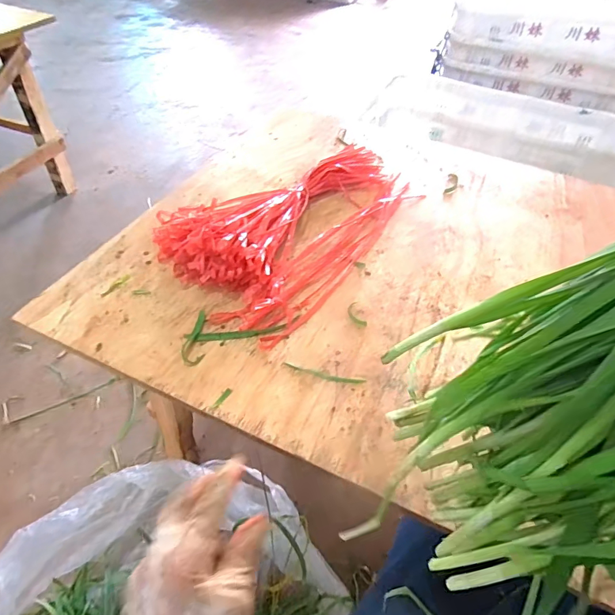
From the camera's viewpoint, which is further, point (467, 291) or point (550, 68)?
point (550, 68)

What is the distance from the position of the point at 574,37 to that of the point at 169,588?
1.777 meters

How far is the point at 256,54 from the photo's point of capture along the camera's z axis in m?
2.464

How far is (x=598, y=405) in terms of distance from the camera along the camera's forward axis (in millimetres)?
173

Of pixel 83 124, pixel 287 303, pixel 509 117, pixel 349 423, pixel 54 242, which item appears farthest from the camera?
pixel 83 124

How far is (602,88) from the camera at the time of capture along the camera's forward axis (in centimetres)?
142.9

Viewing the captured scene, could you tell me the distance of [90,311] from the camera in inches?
17.16

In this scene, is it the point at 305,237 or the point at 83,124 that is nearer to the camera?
the point at 305,237

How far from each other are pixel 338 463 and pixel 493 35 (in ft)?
5.239

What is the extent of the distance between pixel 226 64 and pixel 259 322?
249.0cm

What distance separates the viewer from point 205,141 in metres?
1.728

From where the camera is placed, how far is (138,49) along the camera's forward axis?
92.10 inches

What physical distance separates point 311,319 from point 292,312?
0.075 feet

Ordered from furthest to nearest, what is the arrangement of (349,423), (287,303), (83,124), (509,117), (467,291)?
(83,124) → (509,117) → (467,291) → (287,303) → (349,423)

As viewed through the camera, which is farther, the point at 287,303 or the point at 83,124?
the point at 83,124

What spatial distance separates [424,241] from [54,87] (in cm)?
219.9

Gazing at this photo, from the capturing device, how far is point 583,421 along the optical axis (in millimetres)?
177

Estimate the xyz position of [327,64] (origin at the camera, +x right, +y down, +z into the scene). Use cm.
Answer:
(10.2, -120.8, 211.3)

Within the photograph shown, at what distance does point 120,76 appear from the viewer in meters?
2.094

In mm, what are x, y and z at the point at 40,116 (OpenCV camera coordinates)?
(-767, -548, 1219)

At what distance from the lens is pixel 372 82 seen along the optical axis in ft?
5.984

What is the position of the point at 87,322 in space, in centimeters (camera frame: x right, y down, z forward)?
(-22.1, 1.5, 42.7)

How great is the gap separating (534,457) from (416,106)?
3.850 ft
